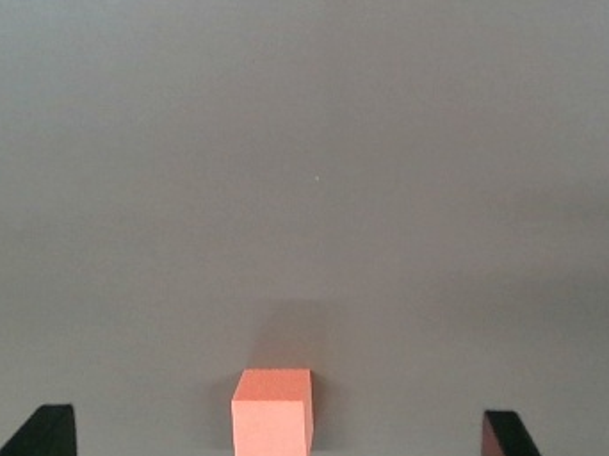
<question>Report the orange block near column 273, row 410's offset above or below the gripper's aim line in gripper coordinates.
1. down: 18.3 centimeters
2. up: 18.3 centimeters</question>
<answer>1</answer>
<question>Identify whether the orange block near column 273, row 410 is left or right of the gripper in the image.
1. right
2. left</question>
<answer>2</answer>
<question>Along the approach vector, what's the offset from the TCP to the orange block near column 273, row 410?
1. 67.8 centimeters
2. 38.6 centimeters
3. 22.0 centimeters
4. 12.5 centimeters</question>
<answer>2</answer>
